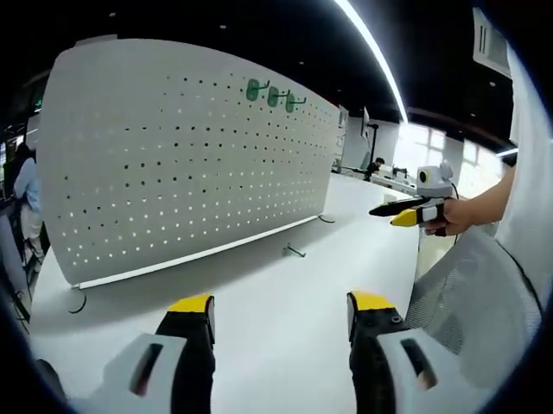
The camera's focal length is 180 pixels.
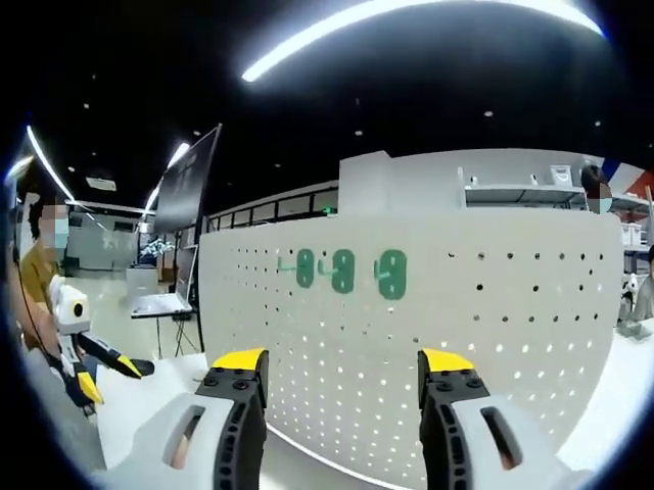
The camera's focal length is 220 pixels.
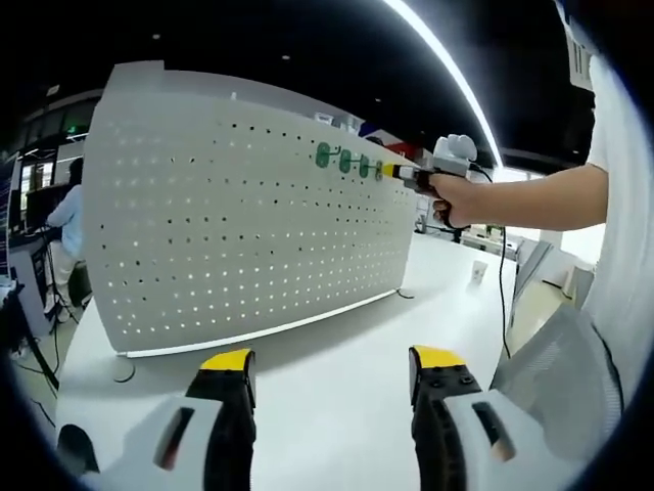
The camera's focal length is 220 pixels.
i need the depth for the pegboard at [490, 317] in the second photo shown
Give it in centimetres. 13.8
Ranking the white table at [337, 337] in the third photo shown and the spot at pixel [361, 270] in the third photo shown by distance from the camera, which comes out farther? spot at pixel [361, 270] in the third photo shown
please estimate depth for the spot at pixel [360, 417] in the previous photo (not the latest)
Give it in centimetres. 19.5
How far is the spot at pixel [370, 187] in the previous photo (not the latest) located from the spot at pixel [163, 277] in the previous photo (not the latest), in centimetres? 456.3
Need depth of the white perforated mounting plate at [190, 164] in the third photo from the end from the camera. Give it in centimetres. 25.3
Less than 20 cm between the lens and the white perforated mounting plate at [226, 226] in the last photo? Nope.
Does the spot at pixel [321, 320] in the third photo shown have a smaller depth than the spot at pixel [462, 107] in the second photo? Yep.
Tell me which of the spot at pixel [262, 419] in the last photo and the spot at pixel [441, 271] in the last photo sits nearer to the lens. spot at pixel [262, 419] in the last photo
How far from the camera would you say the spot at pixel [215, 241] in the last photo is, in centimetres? 26.6
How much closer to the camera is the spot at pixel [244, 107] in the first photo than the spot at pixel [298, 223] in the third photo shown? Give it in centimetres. 6.3
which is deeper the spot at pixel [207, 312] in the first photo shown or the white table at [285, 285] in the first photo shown white table at [285, 285] in the first photo shown
